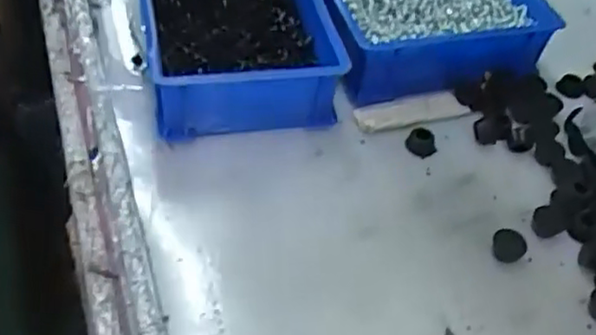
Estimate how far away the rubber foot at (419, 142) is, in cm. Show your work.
Edges: (404, 143), (435, 143)
Actual size ~ 2.5 cm
Size in pixels = 435 - 404 = 31 px
Focal length ~ 680 px
Depth = focal length * actual size / size in pixels = 680 * 2.5 / 31 = 54.8 cm
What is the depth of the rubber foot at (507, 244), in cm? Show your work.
Edges: (491, 246), (527, 246)
Actual size ~ 2.6 cm
Size in pixels = 527 - 491 = 36 px
Depth = focal length * actual size / size in pixels = 680 * 2.6 / 36 = 49.1 cm
